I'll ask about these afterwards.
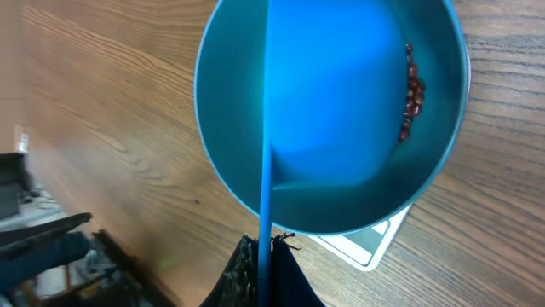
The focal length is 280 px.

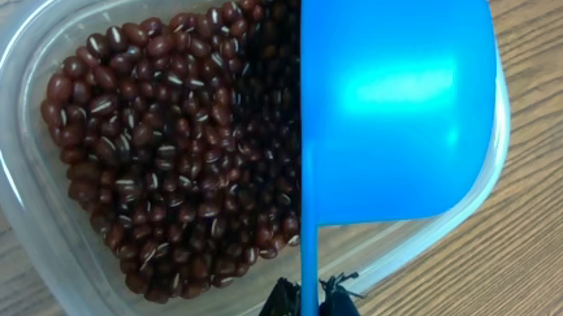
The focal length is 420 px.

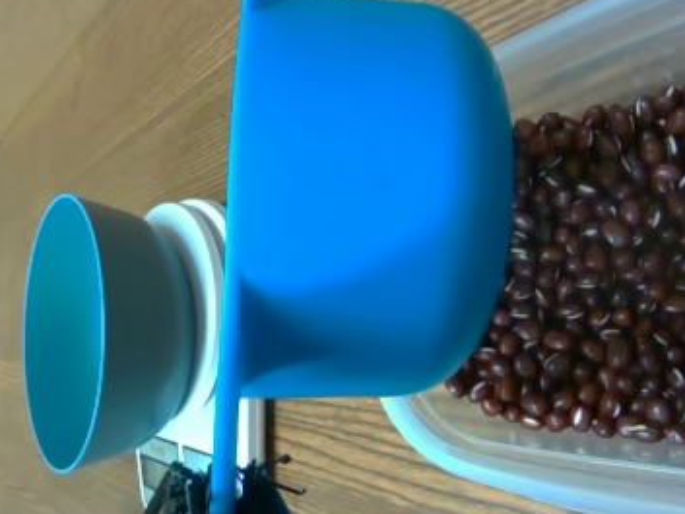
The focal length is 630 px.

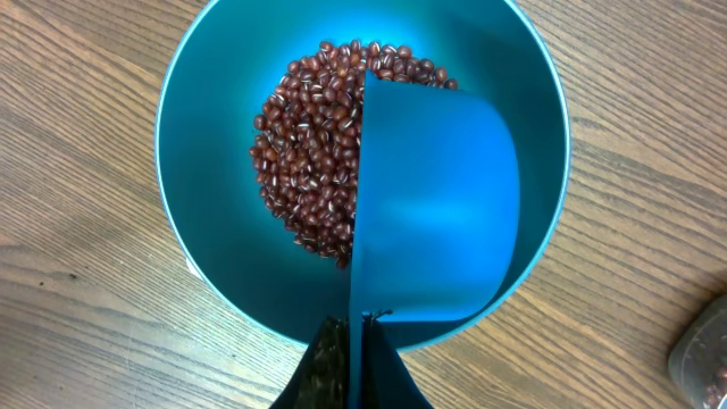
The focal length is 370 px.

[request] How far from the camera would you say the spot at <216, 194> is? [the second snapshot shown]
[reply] approximately 15.6 cm
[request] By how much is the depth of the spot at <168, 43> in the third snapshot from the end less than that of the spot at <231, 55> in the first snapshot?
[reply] 7.1 cm
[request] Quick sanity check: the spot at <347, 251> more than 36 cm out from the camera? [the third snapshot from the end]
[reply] no
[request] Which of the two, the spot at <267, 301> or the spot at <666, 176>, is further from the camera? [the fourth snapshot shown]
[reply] the spot at <666, 176>
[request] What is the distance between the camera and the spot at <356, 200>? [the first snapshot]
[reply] approximately 17.6 cm
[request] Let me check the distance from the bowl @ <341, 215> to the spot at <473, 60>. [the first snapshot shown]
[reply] approximately 14.4 cm
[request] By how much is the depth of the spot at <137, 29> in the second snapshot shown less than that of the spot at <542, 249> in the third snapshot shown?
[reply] 6.6 cm
